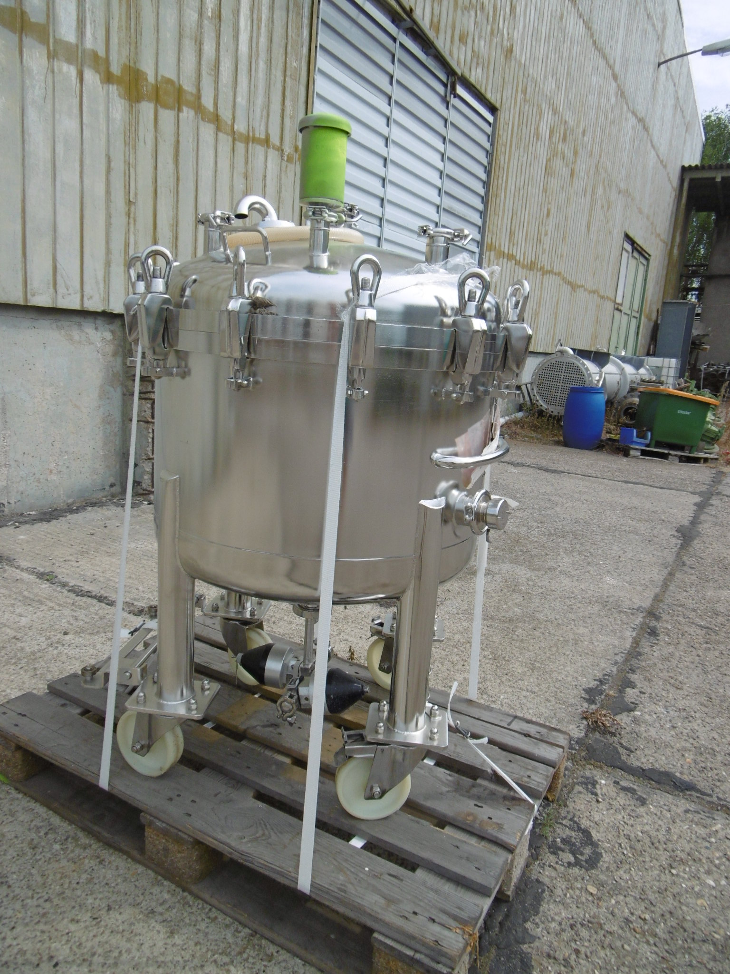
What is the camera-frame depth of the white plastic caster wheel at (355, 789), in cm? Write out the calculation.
Edges: (335, 788), (410, 788)
Physical size across the line of sight ≈ 14.9 cm
Size in pixels = 410 - 335 = 75 px
Focal length ≈ 670 px
Distance = focal length × physical size / size in pixels = 670 × 14.9 / 75 = 133.1 cm
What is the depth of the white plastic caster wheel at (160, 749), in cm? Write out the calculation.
Edges: (117, 741), (183, 741)
Physical size across the line of sight ≈ 14.0 cm
Size in pixels = 183 - 117 = 66 px
Distance = focal length × physical size / size in pixels = 670 × 14.0 / 66 = 142.1 cm
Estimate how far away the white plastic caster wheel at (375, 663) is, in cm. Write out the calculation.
Edges: (376, 637), (386, 689)
Physical size across the line of sight ≈ 14.6 cm
Size in pixels = √((386 - 376)² + (689 - 637)²) = 53 px
Distance = focal length × physical size / size in pixels = 670 × 14.6 / 53 = 184.6 cm
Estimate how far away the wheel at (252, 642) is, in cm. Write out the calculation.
Edges: (260, 628), (243, 683)
Physical size across the line of sight ≈ 15.7 cm
Size in pixels = √((260 - 243)² + (683 - 628)²) = 58 px
Distance = focal length × physical size / size in pixels = 670 × 15.7 / 58 = 181.4 cm
